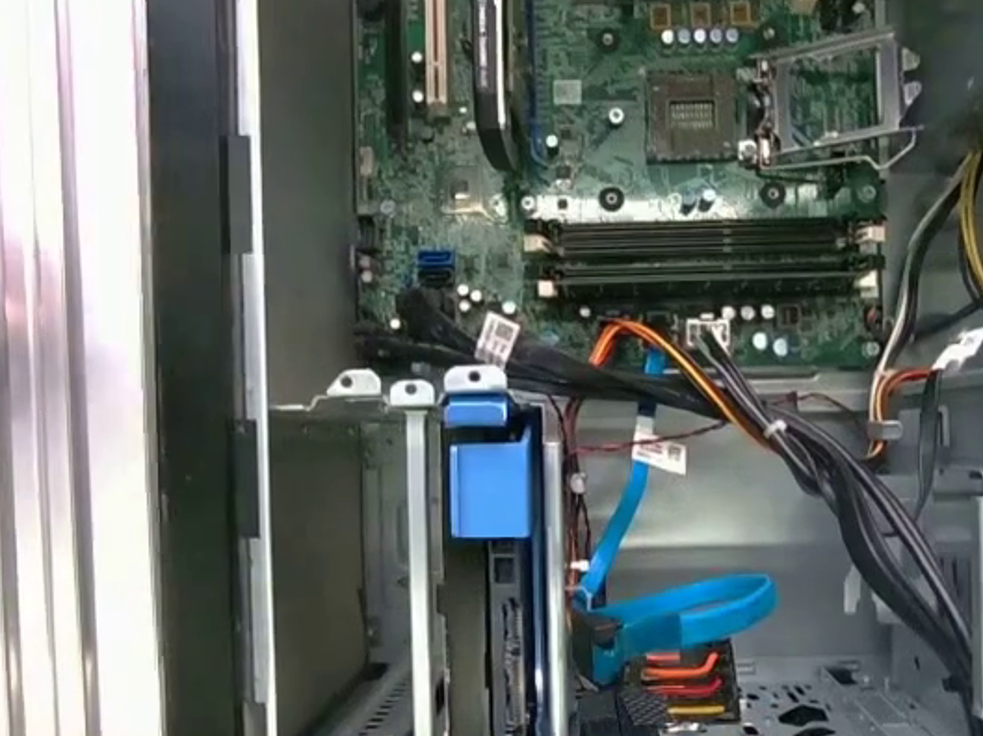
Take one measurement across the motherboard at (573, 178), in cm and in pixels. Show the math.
True size ≈ 24.4 cm
Edge pixels: (357, 178), (881, 178)
Size in pixels = 881 − 357 = 524 px
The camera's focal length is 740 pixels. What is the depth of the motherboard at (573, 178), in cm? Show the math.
Depth = focal length × true size ÷ size in pixels = 740 × 24.4 ÷ 524 = 34.5 cm
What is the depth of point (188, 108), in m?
0.190
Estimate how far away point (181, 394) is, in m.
0.190
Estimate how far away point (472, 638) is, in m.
0.211
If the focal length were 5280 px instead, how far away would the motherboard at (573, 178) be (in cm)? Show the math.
Depth = focal length × true size ÷ size in pixels = 5280 × 24.4 ÷ 524 = 245.9 cm
